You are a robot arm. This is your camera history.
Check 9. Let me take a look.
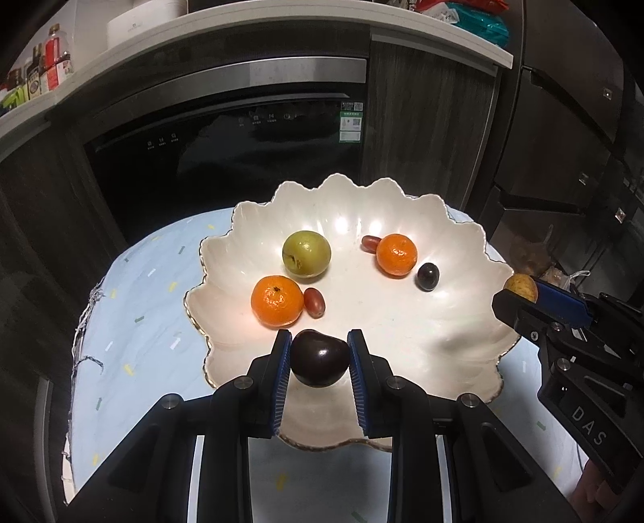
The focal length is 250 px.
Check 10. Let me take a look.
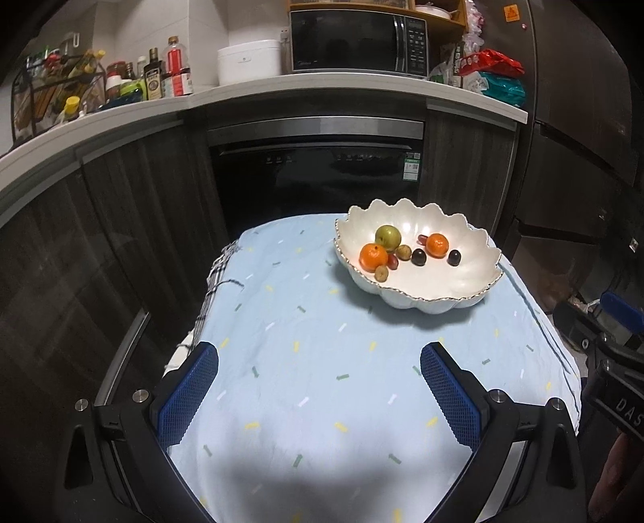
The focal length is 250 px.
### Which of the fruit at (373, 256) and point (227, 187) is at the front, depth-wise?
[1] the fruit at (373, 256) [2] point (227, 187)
1

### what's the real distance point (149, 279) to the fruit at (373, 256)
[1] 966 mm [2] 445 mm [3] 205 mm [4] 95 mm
2

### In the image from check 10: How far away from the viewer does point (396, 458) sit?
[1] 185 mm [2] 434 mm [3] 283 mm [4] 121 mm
1

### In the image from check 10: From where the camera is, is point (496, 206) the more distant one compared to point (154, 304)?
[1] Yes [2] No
1

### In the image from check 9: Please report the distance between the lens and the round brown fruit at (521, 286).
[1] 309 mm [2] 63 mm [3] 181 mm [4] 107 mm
4

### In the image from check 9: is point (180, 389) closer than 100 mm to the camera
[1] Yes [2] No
2

